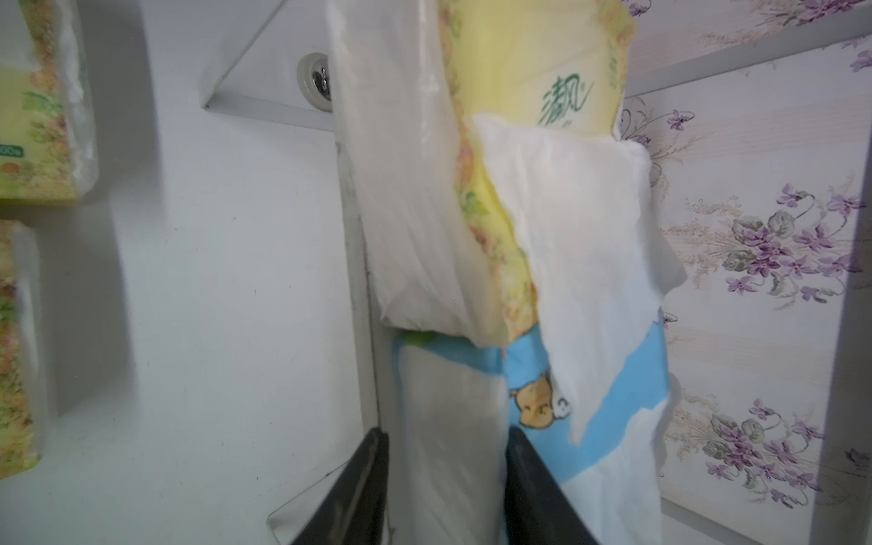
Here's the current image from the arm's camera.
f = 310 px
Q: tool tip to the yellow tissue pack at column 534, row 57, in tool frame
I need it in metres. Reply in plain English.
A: Should be 0.028 m to the right, 0.100 m up and 0.047 m forward.
